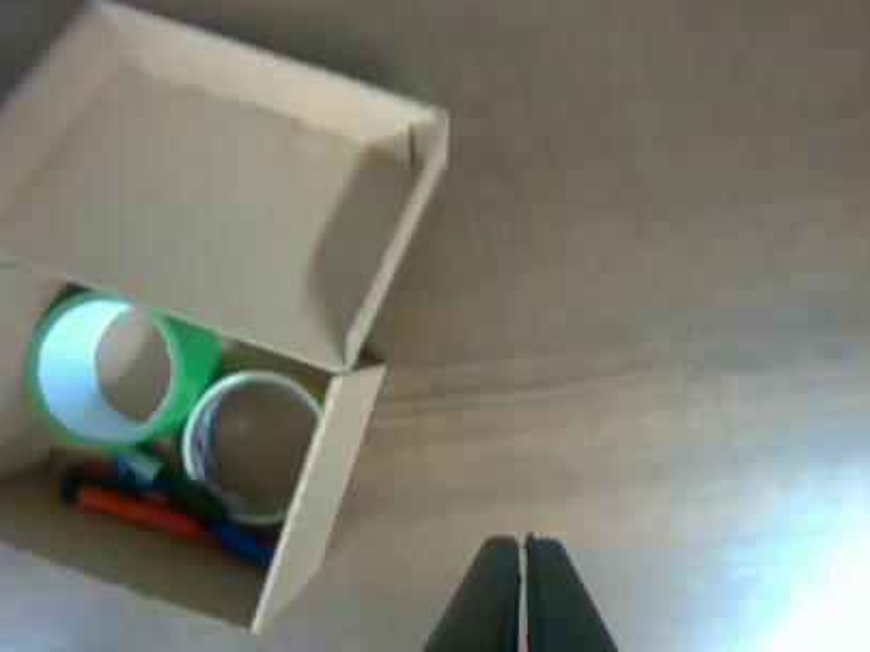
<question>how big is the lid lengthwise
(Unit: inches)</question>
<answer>Around 8.1 inches</answer>
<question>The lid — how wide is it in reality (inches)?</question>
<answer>Around 5.6 inches</answer>
